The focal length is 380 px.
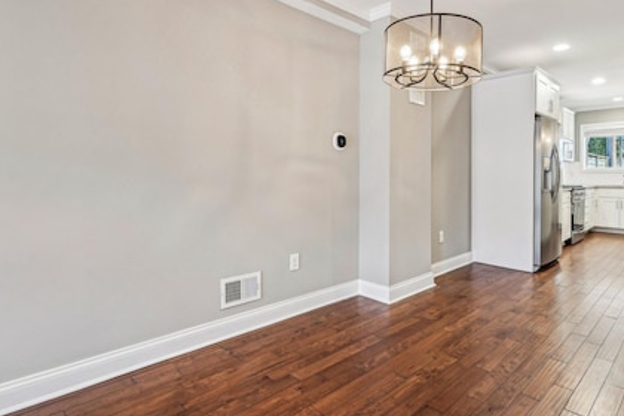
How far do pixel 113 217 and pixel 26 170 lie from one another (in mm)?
461

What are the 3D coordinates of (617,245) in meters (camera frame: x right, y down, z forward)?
(4.97, 0.63, 5.50)

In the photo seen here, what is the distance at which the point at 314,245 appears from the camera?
3348 mm

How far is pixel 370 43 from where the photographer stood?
3389 mm

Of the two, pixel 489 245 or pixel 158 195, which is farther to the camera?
pixel 489 245

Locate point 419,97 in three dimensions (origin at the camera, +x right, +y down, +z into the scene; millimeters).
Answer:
(1084, -1107, 3528)

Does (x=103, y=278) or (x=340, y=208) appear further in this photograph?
(x=340, y=208)

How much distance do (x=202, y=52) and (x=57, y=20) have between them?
0.77 meters

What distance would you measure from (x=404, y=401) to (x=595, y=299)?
98.7 inches

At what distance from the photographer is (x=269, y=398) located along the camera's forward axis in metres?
2.17

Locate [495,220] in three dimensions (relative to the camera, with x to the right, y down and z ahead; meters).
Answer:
(2.39, 0.16, 4.58)

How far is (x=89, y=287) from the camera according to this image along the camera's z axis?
92.8 inches

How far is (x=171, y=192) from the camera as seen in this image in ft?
8.42

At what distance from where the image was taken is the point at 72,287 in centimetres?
230

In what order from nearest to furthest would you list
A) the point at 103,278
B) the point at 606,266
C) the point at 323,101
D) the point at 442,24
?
the point at 442,24
the point at 103,278
the point at 323,101
the point at 606,266

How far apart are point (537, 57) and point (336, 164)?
127 inches

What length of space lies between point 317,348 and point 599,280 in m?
3.36

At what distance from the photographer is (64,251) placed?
227 centimetres

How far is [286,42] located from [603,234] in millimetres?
7286

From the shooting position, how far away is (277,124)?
9.84 feet

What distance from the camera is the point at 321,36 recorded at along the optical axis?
3.21 metres

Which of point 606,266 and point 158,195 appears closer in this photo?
point 158,195

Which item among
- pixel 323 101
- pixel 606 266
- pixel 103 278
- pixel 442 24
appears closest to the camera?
pixel 442 24
